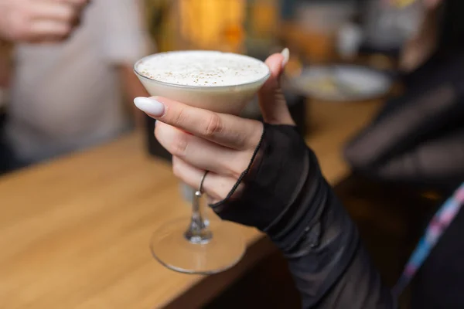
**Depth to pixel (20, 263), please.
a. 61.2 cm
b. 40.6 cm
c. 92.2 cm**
a

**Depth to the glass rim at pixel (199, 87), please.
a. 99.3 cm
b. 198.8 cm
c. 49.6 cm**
c

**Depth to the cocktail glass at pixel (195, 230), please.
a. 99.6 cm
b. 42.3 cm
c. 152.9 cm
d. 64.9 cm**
d

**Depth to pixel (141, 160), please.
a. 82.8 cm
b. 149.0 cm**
a

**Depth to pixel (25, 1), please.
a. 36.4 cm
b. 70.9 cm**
b

